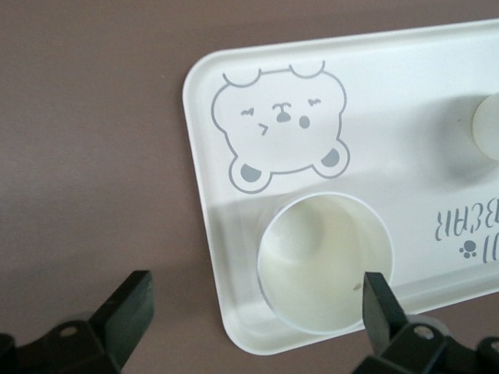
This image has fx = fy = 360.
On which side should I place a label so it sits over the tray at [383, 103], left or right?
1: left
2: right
2
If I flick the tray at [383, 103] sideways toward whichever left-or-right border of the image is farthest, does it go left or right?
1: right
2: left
2
